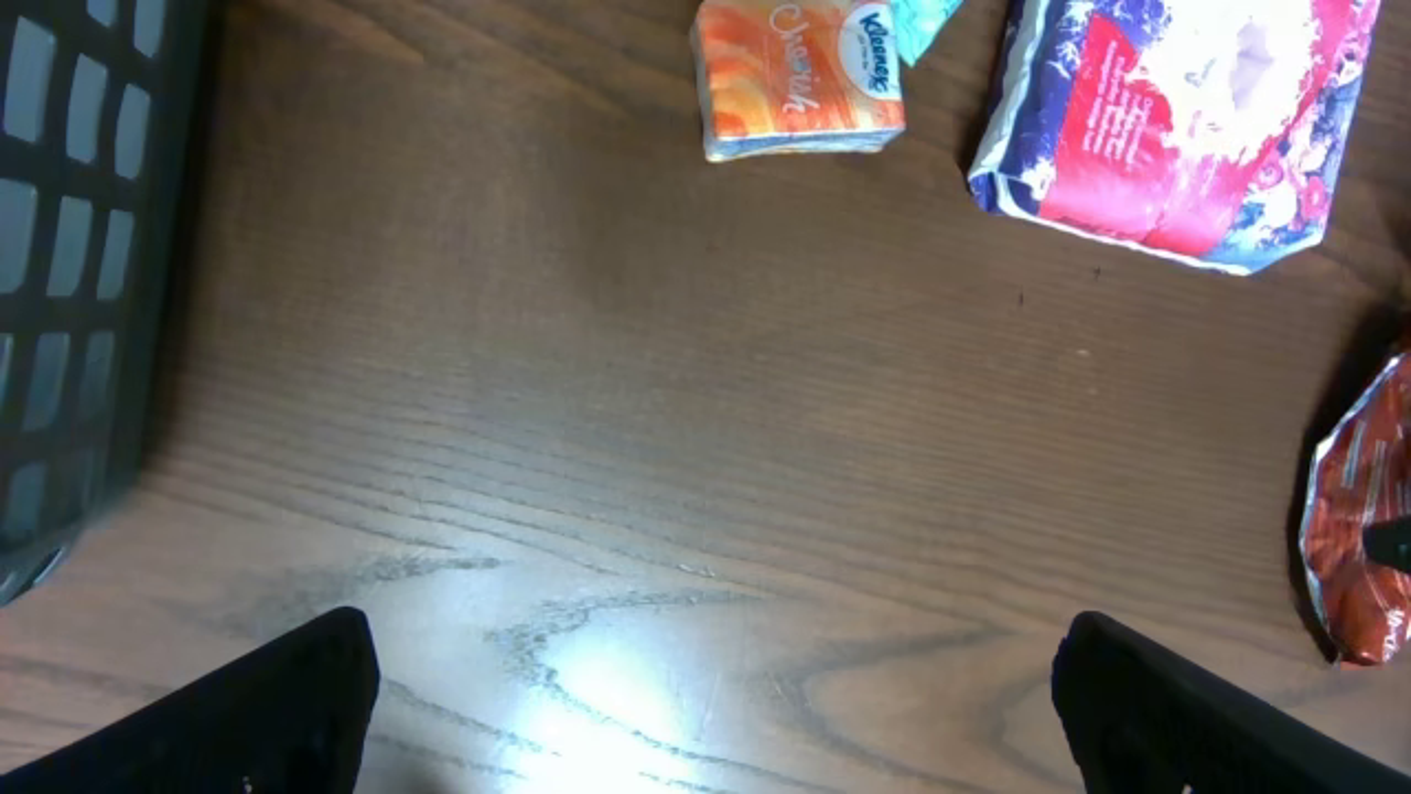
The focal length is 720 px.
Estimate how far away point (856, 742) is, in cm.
31.6
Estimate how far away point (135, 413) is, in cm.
25.6
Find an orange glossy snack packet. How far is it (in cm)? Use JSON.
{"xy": [796, 58], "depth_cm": 25.5}
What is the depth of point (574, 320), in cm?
28.3
